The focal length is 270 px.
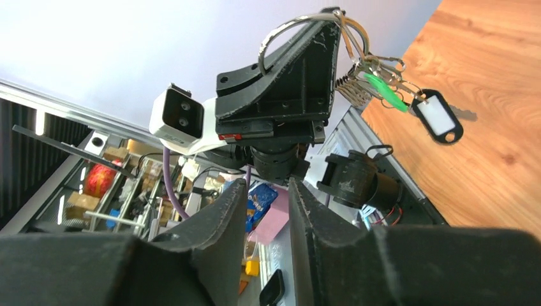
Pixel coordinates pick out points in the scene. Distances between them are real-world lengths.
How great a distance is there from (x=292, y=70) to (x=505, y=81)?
1.215 feet

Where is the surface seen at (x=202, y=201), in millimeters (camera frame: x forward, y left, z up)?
(751, 179, -138)

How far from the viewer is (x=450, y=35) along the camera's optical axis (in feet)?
1.672

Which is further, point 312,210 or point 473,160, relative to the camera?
point 473,160

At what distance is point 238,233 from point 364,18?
65.4 centimetres

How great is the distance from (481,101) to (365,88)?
1.013 feet

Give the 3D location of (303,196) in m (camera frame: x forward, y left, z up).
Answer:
(0.110, -0.014, -0.018)

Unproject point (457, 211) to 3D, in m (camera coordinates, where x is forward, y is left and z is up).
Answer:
(0.391, -0.273, -0.086)

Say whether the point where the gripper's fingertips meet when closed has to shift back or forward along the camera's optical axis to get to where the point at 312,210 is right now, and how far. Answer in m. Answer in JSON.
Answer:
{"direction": "back", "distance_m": 0.055}

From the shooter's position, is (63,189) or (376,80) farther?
(63,189)

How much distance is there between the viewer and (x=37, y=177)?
3834mm

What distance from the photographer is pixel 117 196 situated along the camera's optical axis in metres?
4.174

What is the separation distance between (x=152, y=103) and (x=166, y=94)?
504 mm

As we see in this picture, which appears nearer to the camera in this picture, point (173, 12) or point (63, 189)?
point (173, 12)

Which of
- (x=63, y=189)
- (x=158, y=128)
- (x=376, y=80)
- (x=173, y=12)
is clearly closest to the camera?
(x=376, y=80)

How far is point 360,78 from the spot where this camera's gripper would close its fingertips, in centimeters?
13.0

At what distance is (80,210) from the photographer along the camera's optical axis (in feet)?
12.490

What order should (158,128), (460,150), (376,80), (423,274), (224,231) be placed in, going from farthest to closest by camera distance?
(460,150) > (158,128) > (376,80) > (224,231) > (423,274)

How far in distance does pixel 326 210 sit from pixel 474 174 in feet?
1.311

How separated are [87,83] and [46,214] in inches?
168.28

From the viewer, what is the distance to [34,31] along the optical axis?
1.902 ft

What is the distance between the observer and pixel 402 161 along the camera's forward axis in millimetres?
516

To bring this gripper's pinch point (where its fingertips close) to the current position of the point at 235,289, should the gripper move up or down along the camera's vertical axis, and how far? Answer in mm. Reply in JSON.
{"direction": "down", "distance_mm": 30}

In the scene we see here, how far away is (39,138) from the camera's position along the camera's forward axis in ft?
1.883

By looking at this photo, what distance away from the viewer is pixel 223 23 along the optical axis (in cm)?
60.3

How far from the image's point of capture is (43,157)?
381.3cm

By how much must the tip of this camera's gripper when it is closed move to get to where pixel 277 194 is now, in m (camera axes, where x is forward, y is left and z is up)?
(0.663, -0.034, -0.110)
